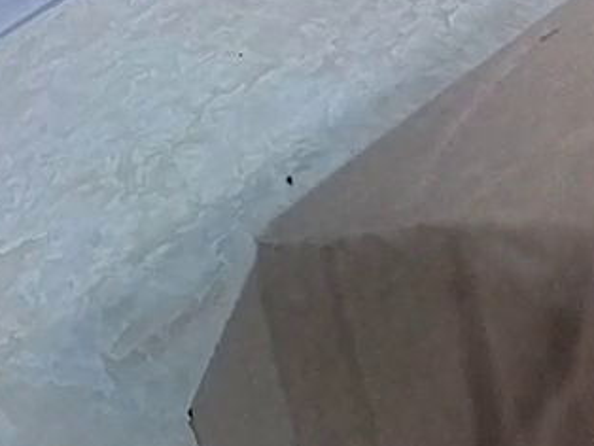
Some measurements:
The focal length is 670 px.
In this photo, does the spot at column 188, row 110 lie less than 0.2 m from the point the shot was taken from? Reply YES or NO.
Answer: NO
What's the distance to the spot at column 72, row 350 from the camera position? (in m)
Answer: The spot at column 72, row 350 appears at a camera distance of 0.321 m.
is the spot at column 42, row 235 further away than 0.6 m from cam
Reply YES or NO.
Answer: NO
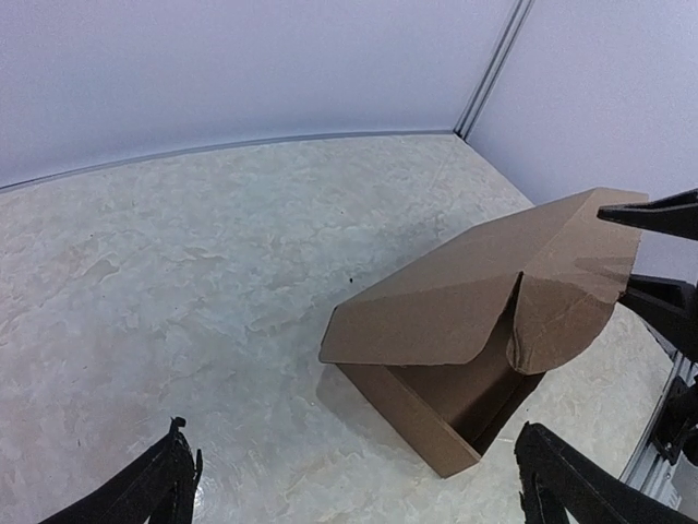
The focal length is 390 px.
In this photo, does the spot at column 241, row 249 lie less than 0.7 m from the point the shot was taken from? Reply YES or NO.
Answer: YES
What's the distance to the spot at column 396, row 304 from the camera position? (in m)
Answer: The spot at column 396, row 304 appears at a camera distance of 0.270 m.
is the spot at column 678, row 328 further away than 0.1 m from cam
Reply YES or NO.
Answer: YES
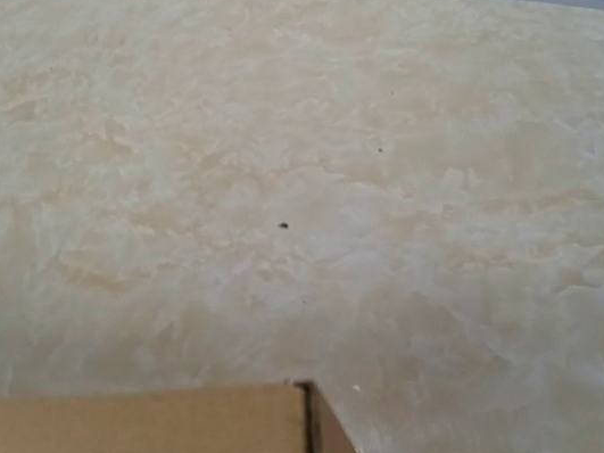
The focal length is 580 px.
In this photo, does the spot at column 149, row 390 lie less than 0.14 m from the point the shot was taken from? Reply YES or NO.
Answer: NO
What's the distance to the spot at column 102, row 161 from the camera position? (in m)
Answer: The spot at column 102, row 161 appears at a camera distance of 0.427 m.
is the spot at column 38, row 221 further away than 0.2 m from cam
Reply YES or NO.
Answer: YES
